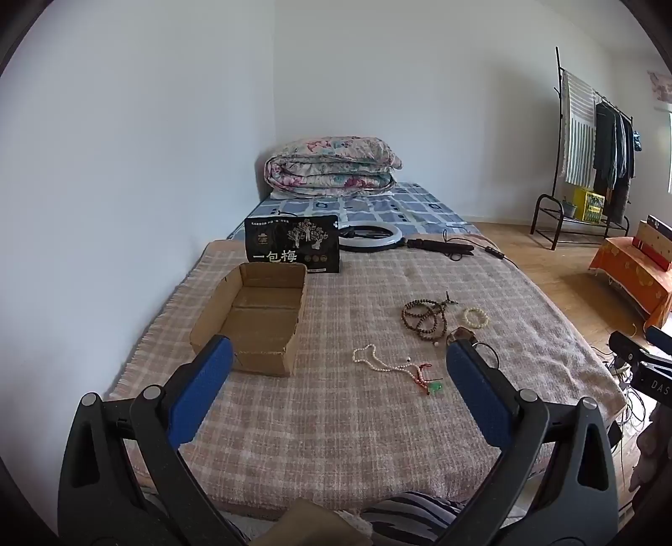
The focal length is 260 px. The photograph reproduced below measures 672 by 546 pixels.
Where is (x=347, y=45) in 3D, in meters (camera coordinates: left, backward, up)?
(-0.075, -1.328, 1.532)

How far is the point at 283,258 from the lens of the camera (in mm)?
638

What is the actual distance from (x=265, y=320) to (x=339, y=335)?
14.8cm

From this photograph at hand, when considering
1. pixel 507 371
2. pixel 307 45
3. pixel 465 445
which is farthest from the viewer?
pixel 307 45

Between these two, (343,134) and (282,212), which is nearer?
(282,212)

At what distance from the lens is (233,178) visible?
0.990 m

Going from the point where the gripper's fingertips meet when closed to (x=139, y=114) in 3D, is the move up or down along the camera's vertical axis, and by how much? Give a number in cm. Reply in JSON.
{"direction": "up", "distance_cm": 36.4}

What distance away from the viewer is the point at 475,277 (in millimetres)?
609

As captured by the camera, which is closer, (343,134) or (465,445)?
(465,445)

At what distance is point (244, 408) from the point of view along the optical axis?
0.317 m

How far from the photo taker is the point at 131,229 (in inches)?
16.28

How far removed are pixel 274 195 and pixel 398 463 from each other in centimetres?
135.4

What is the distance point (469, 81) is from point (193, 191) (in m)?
2.009

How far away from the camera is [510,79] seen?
1.353 m

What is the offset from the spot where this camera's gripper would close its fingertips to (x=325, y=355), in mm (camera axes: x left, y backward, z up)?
(19, -283, -117)

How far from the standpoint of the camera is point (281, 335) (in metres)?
0.447

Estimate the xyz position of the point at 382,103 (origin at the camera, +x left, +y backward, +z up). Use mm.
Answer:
(-321, -1549, 1132)

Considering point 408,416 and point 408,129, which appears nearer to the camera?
point 408,416

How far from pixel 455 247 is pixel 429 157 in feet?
4.257

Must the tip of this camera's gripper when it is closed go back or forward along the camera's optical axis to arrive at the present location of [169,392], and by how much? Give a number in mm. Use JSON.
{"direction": "back", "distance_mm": 65}

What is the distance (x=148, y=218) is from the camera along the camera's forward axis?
0.472 meters

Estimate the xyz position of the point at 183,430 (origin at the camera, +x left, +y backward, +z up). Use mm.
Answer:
(51, -61, -55)

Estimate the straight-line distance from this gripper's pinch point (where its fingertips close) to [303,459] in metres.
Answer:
0.245

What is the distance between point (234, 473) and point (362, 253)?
0.634 metres

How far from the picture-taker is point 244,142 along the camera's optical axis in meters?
1.082

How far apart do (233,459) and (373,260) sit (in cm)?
58.1

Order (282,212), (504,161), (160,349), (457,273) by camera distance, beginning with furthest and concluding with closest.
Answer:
(504,161), (282,212), (457,273), (160,349)
